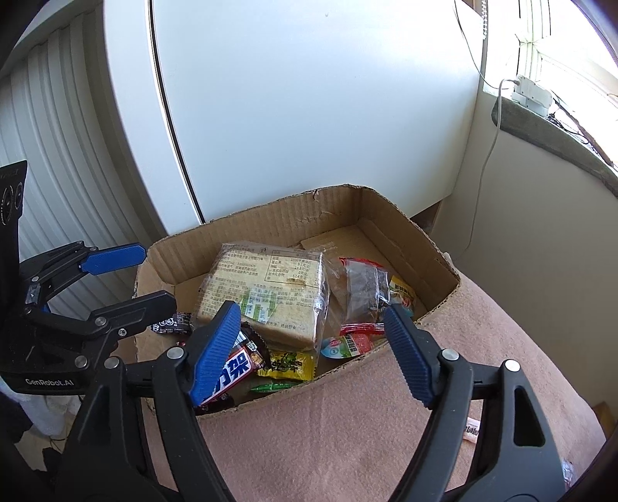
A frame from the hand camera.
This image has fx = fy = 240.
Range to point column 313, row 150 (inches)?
10.6in, roughly.
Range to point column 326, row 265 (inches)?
8.4in, roughly.
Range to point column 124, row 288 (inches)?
13.8in, roughly.
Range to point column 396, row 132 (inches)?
12.7in, roughly.
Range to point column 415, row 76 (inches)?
10.6in, roughly.
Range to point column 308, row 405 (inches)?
6.3in, roughly.
